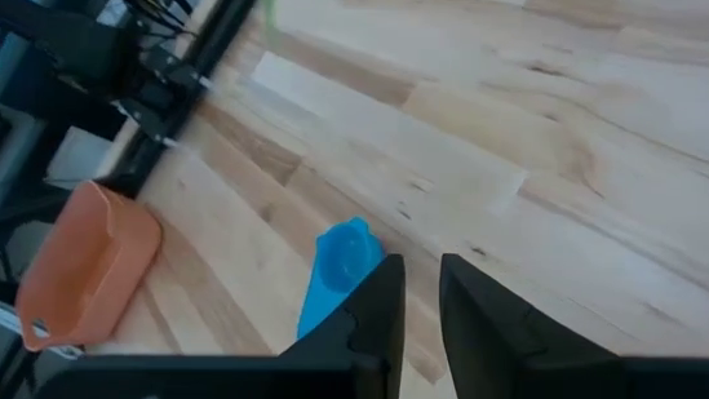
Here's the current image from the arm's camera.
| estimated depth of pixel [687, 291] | 23.3cm |
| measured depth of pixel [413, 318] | 33.3cm |
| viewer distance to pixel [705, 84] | 26.1cm |
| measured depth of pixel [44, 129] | 93.2cm |
